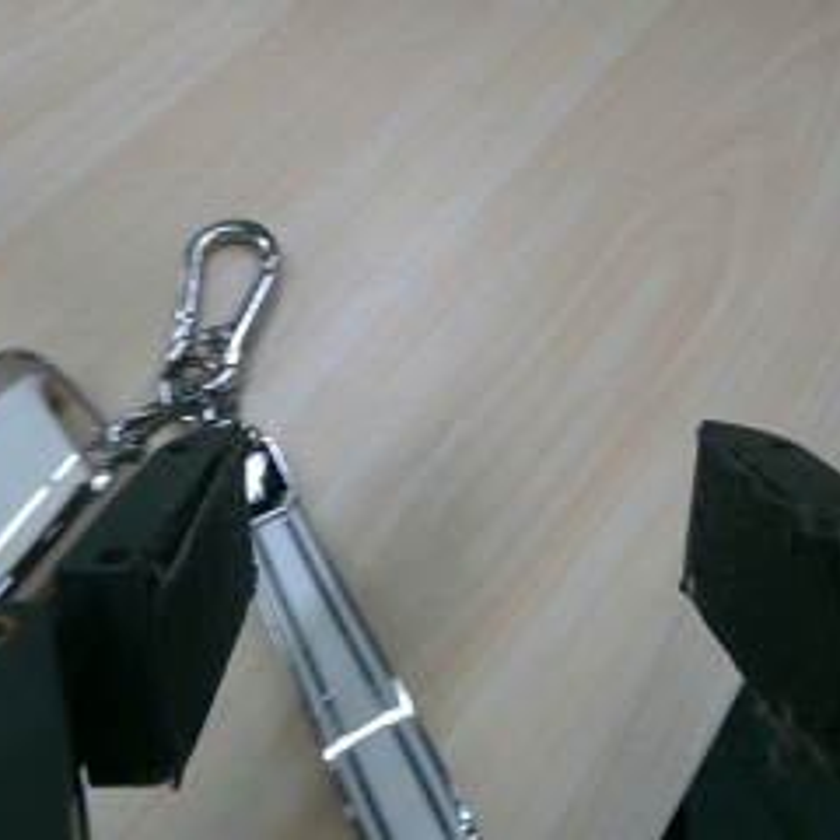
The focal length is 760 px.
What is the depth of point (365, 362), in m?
0.172
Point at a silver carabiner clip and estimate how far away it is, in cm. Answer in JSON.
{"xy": [204, 355], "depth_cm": 16.7}
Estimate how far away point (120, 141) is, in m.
0.189
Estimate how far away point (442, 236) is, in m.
0.188
